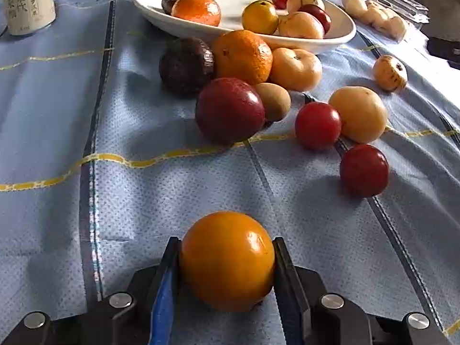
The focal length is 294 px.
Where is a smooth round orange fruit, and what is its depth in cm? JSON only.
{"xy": [227, 260], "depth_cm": 9.3}
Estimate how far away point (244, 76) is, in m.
0.192
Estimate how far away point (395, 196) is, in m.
0.168
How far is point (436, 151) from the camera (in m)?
0.207
